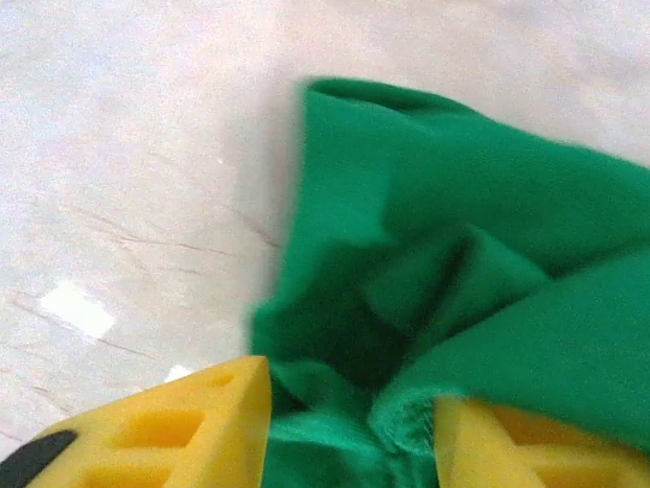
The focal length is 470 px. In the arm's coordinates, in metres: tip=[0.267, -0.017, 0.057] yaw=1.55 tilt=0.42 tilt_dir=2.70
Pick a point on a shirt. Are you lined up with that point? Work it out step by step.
Shirt: at (508, 225)
Spot straight below the gripper: (330, 336)
Offset right in the picture ≈ 0.044 m
Offset up in the picture ≈ 0.027 m
Picture right, in the arm's axes = (cos(yaw), sin(yaw)) = (cos(1.55), sin(1.55)) = (0.021, 1.000)
Picture up, in the arm's axes = (-sin(yaw), cos(yaw)) = (-1.000, 0.021)
Move = offset right * picture right + offset up * picture up = 0.044 * (0.021, 1.000) + 0.027 * (-1.000, 0.021) = (-0.026, 0.045) m
Target = tip + move = (0.267, -0.017) + (-0.026, 0.045) = (0.241, 0.028) m
Length of the move = sqrt((-0.026)^2 + 0.045^2) = 0.052 m
Lined up (within 0.02 m)? 0.052 >= 0.02, so no
